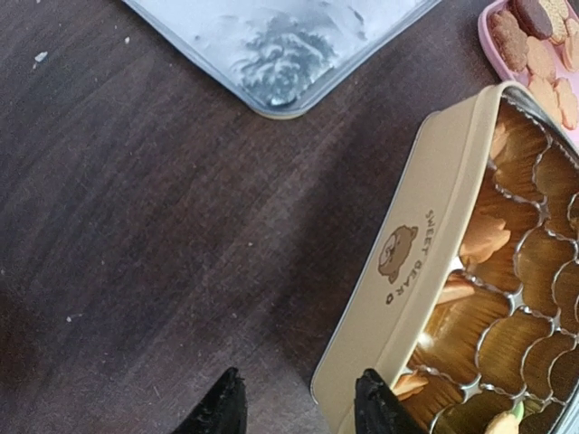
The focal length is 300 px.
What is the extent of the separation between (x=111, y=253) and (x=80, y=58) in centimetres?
10.4

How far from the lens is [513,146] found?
0.126 metres

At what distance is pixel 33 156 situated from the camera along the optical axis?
0.112 m

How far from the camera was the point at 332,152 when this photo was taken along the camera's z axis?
14.4cm

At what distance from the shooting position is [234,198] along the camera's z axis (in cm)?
13.5

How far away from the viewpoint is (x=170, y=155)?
0.128 meters

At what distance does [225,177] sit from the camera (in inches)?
5.28

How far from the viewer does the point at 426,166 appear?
0.424 ft

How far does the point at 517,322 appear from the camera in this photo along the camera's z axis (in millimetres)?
129

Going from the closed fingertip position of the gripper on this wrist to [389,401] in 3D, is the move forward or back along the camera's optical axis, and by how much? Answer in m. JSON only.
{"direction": "back", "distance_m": 0.023}

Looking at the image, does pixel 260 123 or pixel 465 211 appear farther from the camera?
pixel 260 123

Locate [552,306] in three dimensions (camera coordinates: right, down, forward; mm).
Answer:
(135, 42, 119)

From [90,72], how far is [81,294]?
111mm

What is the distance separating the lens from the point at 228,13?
5.02 inches

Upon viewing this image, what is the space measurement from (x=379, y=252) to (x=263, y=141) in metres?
0.075

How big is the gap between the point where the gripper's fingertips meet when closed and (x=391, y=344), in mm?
34

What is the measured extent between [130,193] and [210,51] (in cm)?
7.7

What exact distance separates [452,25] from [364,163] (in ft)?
0.427

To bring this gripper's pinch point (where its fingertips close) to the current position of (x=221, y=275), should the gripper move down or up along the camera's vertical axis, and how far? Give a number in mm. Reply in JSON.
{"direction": "up", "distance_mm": 31}

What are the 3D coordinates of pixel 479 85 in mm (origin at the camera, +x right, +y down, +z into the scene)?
(122, -94, 164)

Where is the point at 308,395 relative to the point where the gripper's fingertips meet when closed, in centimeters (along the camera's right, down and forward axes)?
(0.5, 3.7, 5.2)

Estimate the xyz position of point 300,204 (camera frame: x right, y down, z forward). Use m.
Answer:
(0.002, -0.010, 0.142)

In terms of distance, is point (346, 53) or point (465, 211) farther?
point (346, 53)

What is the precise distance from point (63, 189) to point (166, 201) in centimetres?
5.6

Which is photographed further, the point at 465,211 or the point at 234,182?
the point at 234,182
